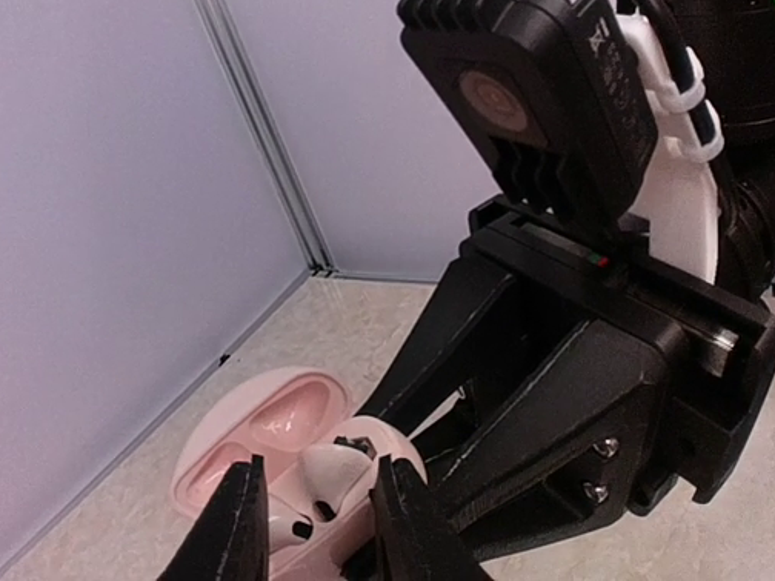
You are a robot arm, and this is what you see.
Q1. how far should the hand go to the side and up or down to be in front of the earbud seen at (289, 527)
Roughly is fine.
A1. left by 1 cm / down by 1 cm

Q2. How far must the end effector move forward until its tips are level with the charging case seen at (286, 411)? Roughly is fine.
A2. 2 cm

